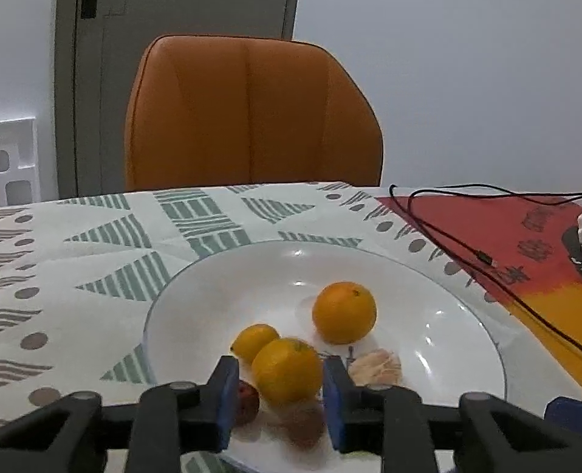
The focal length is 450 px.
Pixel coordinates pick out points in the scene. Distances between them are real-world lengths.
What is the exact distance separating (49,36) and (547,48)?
4.831 feet

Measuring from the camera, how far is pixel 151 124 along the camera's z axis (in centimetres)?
61.1

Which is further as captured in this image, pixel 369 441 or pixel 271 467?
pixel 271 467

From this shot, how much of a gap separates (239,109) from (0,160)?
44.37 inches

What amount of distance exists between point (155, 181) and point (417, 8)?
88.2 centimetres

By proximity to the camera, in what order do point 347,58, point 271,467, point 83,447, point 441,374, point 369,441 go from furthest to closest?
point 347,58 > point 441,374 > point 271,467 > point 369,441 > point 83,447

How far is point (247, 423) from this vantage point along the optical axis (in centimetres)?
22.0

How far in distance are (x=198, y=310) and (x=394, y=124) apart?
109.7cm

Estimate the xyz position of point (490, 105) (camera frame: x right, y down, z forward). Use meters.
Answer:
(0.453, -0.302, 0.929)

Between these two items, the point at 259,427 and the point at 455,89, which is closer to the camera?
the point at 259,427

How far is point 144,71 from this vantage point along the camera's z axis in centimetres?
62.3

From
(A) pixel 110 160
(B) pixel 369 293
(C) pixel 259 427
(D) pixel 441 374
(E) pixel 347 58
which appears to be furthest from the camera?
(A) pixel 110 160

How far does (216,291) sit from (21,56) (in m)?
1.47

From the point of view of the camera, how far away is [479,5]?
892 millimetres

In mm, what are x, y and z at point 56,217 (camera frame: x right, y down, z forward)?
(-224, -20, 393)

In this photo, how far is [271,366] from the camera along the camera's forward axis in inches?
8.88

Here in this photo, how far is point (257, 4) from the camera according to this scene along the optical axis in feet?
5.11

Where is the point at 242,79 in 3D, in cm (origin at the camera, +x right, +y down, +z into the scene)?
(-8.4, -27.3, 74.8)

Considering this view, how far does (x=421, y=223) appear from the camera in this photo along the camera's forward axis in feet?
1.65

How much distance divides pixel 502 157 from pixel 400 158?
0.35 metres

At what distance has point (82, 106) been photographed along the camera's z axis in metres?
1.45

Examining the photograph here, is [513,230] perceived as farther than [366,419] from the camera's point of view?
Yes

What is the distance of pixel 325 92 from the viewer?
80.1cm
